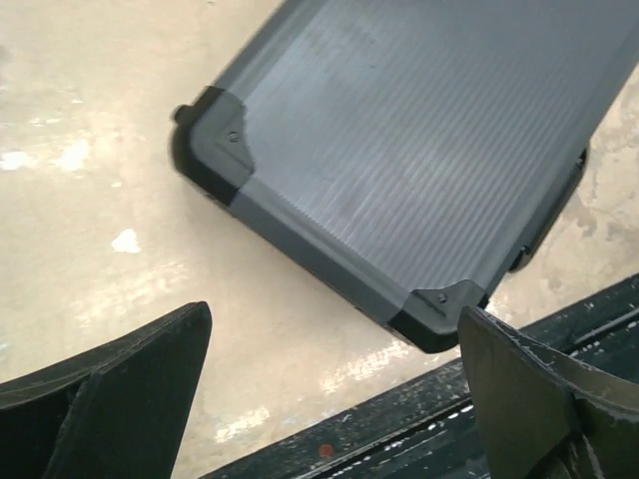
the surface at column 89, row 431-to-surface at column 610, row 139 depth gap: 30.4cm
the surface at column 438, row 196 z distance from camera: 25.6cm
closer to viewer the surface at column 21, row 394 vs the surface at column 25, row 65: the surface at column 21, row 394
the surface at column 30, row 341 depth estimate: 31.2cm
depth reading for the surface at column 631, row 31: 28.2cm
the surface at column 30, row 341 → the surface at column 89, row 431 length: 27.8cm
